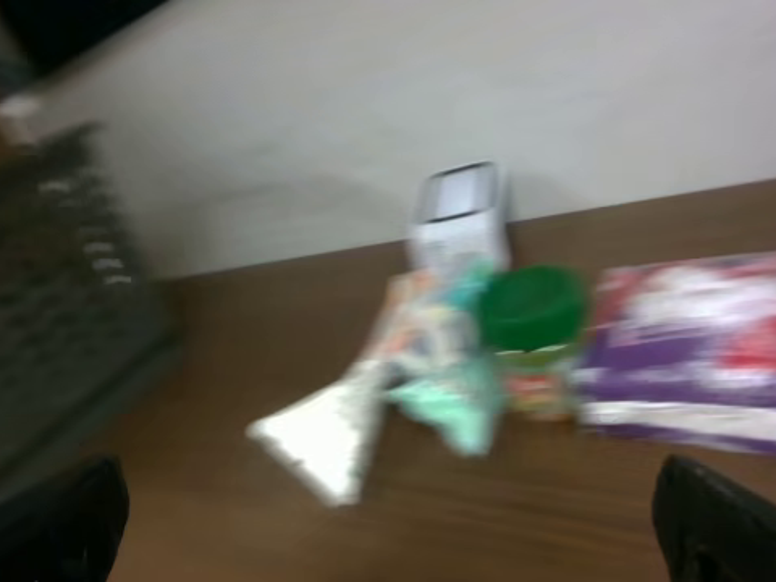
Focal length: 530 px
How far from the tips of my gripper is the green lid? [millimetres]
It measures 229 mm.

